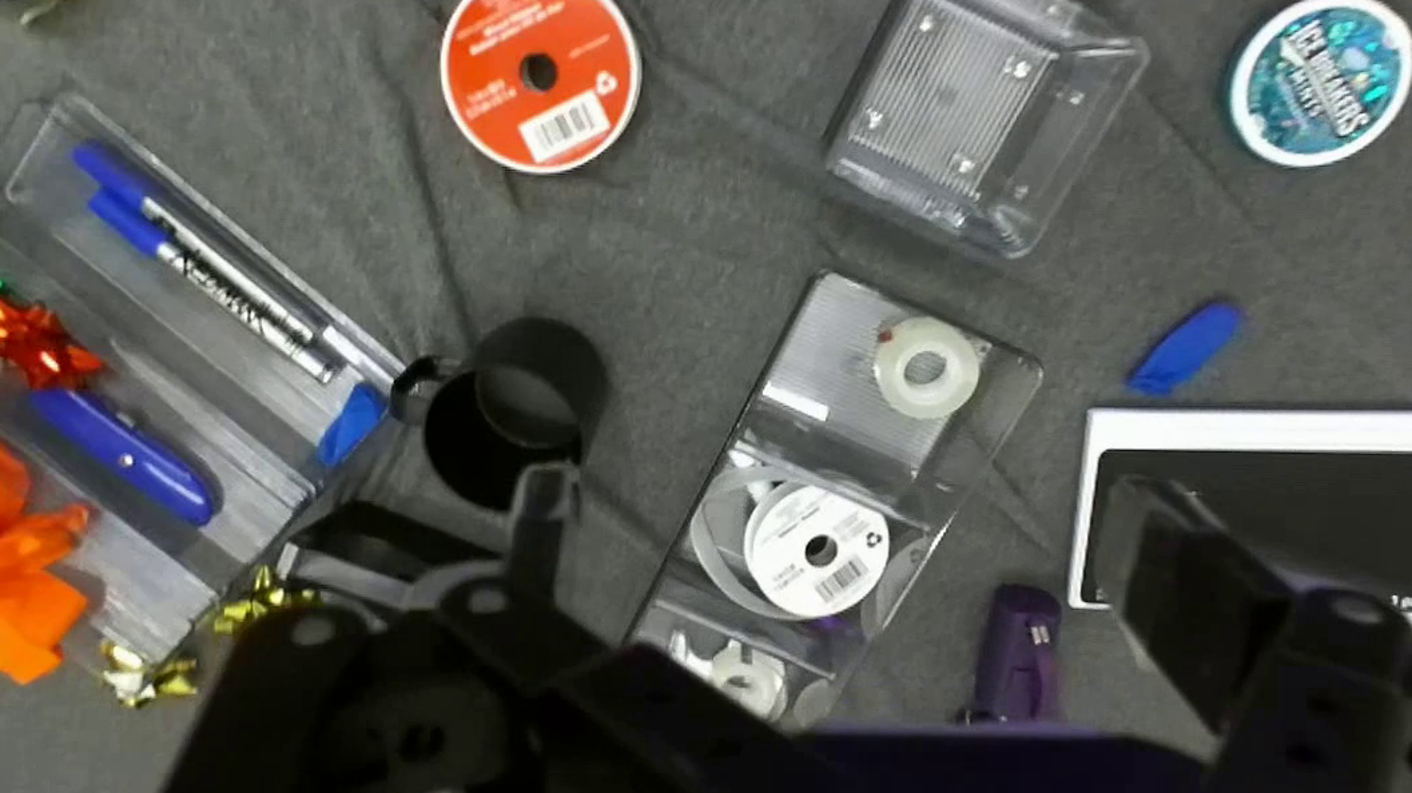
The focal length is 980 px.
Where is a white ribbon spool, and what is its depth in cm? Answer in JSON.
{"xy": [786, 541], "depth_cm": 57.5}
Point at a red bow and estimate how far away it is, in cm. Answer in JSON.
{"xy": [31, 338], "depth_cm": 53.7}
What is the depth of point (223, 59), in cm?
52.7
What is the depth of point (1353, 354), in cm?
53.1
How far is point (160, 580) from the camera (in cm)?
59.2
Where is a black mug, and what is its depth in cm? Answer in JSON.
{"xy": [559, 365], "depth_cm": 50.8}
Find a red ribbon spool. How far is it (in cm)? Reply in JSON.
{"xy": [498, 60], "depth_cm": 50.0}
